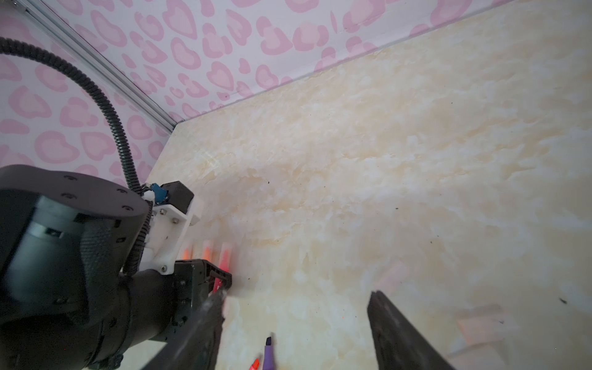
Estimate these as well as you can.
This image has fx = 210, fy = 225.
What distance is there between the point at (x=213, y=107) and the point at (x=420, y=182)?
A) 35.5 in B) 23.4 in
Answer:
B) 23.4 in
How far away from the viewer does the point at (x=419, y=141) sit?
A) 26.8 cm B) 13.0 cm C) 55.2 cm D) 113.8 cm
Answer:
A) 26.8 cm
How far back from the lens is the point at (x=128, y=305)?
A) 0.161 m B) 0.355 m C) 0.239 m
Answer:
A) 0.161 m
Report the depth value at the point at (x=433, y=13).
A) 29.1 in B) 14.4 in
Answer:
B) 14.4 in
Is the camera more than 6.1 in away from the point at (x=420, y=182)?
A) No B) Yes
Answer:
B) Yes
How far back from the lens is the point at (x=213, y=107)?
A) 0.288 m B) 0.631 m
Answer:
B) 0.631 m
